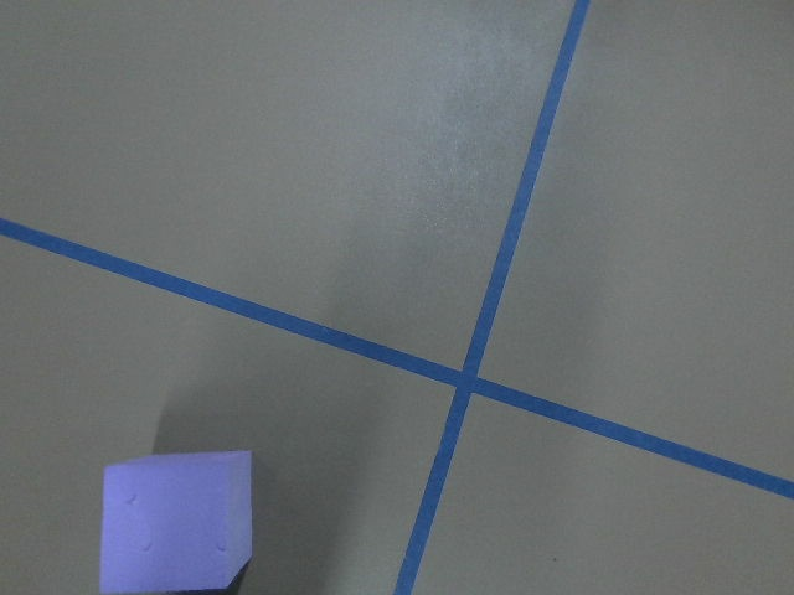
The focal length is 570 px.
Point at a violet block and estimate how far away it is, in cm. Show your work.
Location: (178, 508)
Endpoints: (103, 521), (251, 521)
Size in the image = 251 - 103 = 148 px
Actual size ≈ 7.8 cm
Depth = focal length × actual size / size in the image = 570 × 7.8 / 148 = 30.0 cm
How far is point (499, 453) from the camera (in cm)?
35.5
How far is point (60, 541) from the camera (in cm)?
33.4
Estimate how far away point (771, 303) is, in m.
0.38
